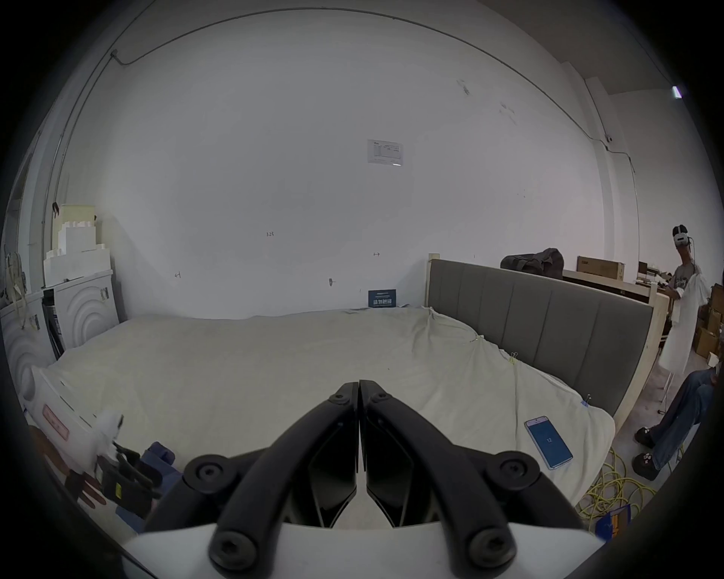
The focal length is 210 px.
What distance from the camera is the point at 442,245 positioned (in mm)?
1328

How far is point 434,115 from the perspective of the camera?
3.697 feet

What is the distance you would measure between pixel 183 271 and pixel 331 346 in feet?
3.443

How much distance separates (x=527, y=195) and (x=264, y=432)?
7.580 feet

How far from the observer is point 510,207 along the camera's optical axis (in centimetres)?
140.0

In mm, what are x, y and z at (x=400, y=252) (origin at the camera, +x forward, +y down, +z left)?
(1275, -227, -233)

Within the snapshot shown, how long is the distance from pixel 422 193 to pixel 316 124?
77.6 cm

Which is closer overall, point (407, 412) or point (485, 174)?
point (407, 412)

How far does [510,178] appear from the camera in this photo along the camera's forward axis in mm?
1354

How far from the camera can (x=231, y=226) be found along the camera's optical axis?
103.3cm

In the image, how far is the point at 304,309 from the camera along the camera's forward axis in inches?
47.85

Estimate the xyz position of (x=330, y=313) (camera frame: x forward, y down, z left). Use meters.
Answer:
(1.162, 0.126, 0.172)

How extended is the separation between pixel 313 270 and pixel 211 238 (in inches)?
25.40

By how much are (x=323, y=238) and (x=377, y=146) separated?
659 millimetres

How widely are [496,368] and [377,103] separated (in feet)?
5.133

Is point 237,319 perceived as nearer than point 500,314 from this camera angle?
No

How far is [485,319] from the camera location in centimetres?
75.1

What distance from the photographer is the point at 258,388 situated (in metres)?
0.511

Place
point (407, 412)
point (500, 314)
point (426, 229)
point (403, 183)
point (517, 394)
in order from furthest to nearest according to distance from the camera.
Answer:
point (426, 229) → point (403, 183) → point (500, 314) → point (517, 394) → point (407, 412)

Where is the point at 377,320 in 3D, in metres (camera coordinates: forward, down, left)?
(1.021, 0.149, -0.072)

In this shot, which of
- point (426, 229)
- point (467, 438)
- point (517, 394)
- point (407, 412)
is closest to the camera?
point (407, 412)

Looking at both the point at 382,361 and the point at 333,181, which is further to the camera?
the point at 333,181

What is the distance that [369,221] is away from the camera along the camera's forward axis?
1.199 metres
